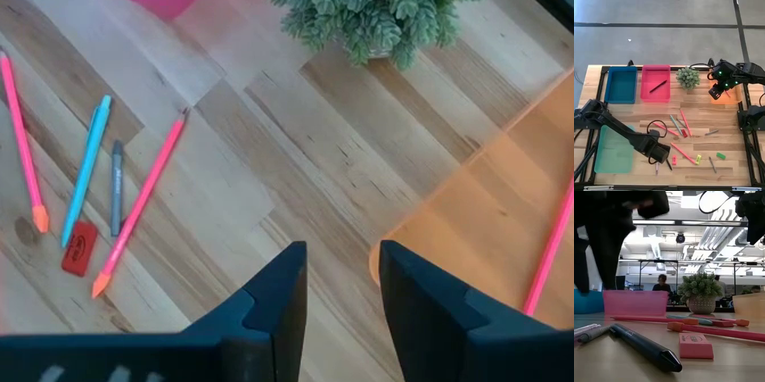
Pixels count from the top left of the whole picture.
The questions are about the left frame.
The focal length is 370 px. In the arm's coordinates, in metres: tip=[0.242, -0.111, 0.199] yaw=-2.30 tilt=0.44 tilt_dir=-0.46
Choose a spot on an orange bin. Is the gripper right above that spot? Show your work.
Orange bin: pixel (488, 192)
Where the gripper would land: (356, 229)
Error right in the picture ≈ 0.109 m
Error up in the picture ≈ 0.032 m
Picture right, in the arm's axes = (cos(yaw), sin(yaw)) = (cos(-2.30), sin(-2.30)) = (-0.666, -0.746)
Picture up, in the arm's axes = (-sin(yaw), cos(yaw)) = (0.746, -0.666)
Move = error right × picture right + error up × picture up = 0.109 × (-0.666, -0.746) + 0.032 × (0.746, -0.666) = (-0.049, -0.103) m
Goal = tip + move = (0.242, -0.111) + (-0.049, -0.103) = (0.193, -0.214) m
Length of the move = √((-0.049)² + (-0.103)²) = 0.114 m
Lined up (within 0.02 m)? 0.114 ≥ 0.02, so no
